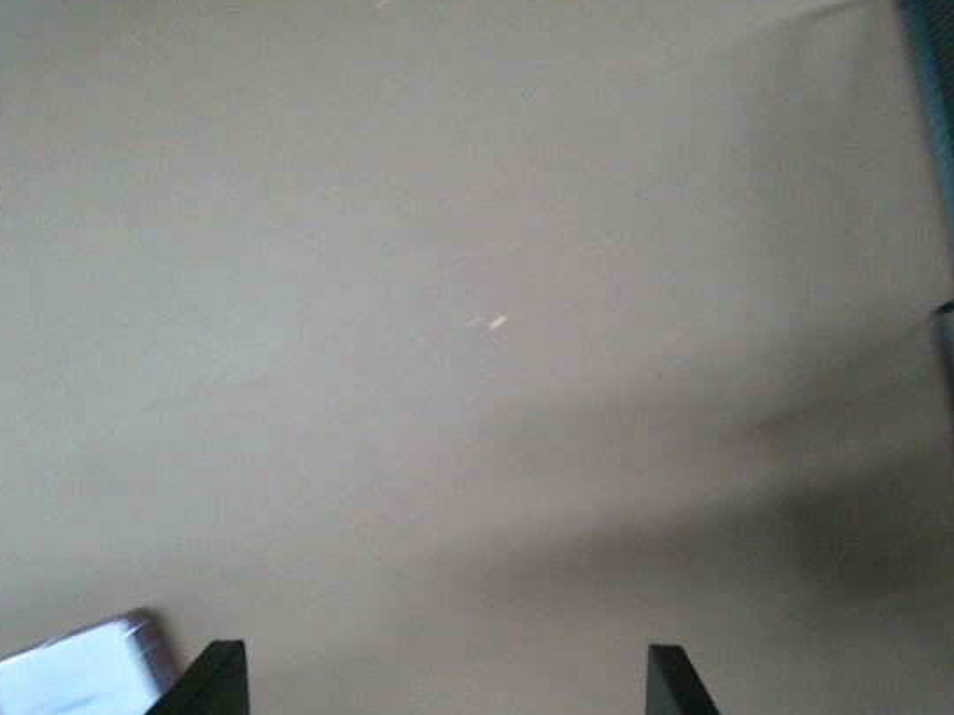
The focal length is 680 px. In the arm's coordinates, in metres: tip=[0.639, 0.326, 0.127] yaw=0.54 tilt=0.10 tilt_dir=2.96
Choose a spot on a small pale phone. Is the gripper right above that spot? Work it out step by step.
Small pale phone: at (93, 678)
Spot straight below the gripper: (493, 536)
Error right in the picture ≈ -0.176 m
Error up in the picture ≈ -0.062 m
Picture right, in the arm's axes = (cos(yaw), sin(yaw)) = (cos(0.54), sin(0.54)) = (0.858, 0.514)
Picture up, in the arm's axes = (-sin(yaw), cos(yaw)) = (-0.514, 0.858)
Move = error right · picture right + error up · picture up = -0.176 · (0.858, 0.514) + (-0.062) · (-0.514, 0.858) = (-0.119, -0.144) m
Goal = tip + move = (0.639, 0.326) + (-0.119, -0.144) = (0.520, 0.182) m
Distance to move = √((-0.119)² + (-0.144)²) = 0.187 m
Lined up (within 0.02 m)? 0.187 ≥ 0.02, so no
